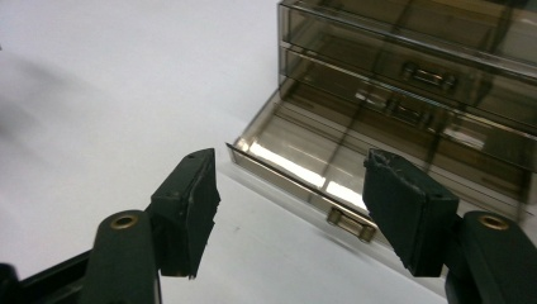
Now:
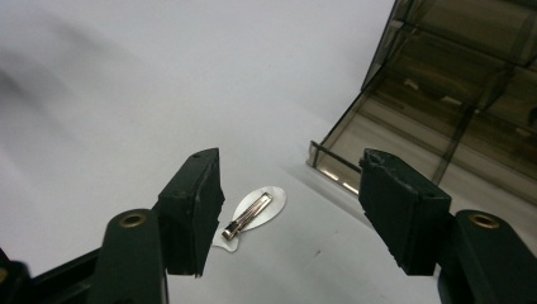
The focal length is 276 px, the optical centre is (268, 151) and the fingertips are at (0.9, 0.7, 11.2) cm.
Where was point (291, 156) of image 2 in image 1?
[220, 156]
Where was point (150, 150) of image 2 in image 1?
[106, 164]
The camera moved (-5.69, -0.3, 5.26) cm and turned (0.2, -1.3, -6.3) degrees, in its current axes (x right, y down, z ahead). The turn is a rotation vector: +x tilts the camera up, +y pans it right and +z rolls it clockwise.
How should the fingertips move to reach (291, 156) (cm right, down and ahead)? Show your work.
Same point in image 1: (220, 156)
Lens distortion: small
Corrected for the turn = (220, 156) rotated by (-0.2, 1.3, 6.3) degrees = (226, 152)
Parallax in x = 226 - 291 = -65 px
Pixels from centre = 226 - 268 = -42 px
Depth = (focal length * move right - pixels from centre * move ahead) / parallax = (276 * (-5.69) - (-42) * 5.26) / (-65) = (-1570.44 - (-220.92)) / (-65) = -1349.52 / (-65) = 20.8 cm
Right of the camera = (x - centre x) * depth / focal length = (291 - 268) * 20.8 / 276 = 1.7 cm
Down from the camera = (y - centre y) * depth / focal length = (156 - 151) * 20.8 / 276 = 0.4 cm
Offset = (right, down, depth) - fingertips = (1.7, 0.4, 20.8) - (0.9, 0.7, 11.2) = (0.8, -0.3, 9.6) cm
Would closing now pinch that exact spot? no
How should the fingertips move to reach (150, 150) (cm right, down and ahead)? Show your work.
Same point in image 1: (106, 164)
Lens distortion: small
Corrected for the turn = (106, 164) rotated by (-0.2, 1.3, 6.3) degrees = (114, 148)
Parallax in x = 114 - 150 = -36 px
Pixels from centre = 114 - 268 = -154 px
Depth = (focal length * move right - pixels from centre * move ahead) / parallax = (276 * (-5.69) - (-154) * 5.26) / (-36) = (-1570.44 - (-810.04)) / (-36) = -760.4 / (-36) = 21.1 cm
Right of the camera = (x - centre x) * depth / focal length = (150 - 268) * 21.1 / 276 = -9.0 cm
Down from the camera = (y - centre y) * depth / focal length = (150 - 151) * 21.1 / 276 = -0.1 cm
Offset = (right, down, depth) - fingertips = (-9.0, -0.1, 21.1) - (0.9, 0.7, 11.2) = (-9.9, -0.8, 9.9) cm
Would closing now pinch that exact spot? no
